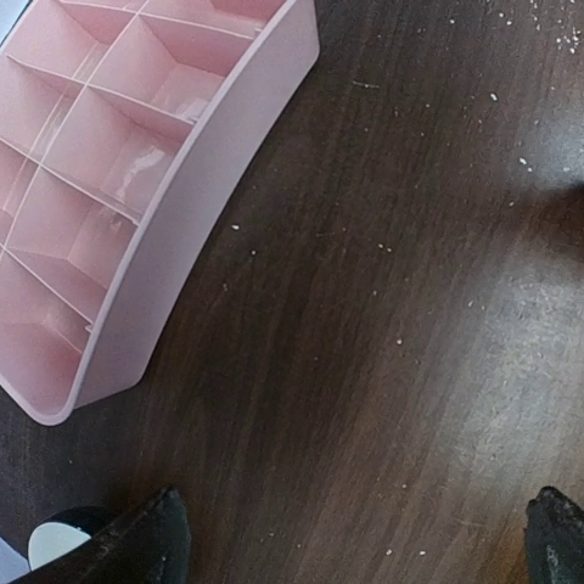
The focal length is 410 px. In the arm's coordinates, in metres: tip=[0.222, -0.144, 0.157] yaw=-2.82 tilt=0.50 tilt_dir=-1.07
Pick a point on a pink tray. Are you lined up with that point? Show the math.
Pink tray: at (118, 121)
Spot straight below the gripper: (381, 409)
Error right in the picture ≈ -0.183 m
Error up in the picture ≈ 0.193 m
Picture right, in the arm's axes = (cos(yaw), sin(yaw)) = (cos(-2.82), sin(-2.82)) = (-0.949, -0.316)
Picture up, in the arm's axes = (-sin(yaw), cos(yaw)) = (0.316, -0.949)
Move = error right × picture right + error up × picture up = -0.183 × (-0.949, -0.316) + 0.193 × (0.316, -0.949) = (0.235, -0.125) m
Target = tip + move = (0.222, -0.144) + (0.235, -0.125) = (0.457, -0.269) m
Distance to move = √(0.235² + (-0.125)²) = 0.266 m
Lined up (within 0.02 m)? 0.266 ≥ 0.02, so no
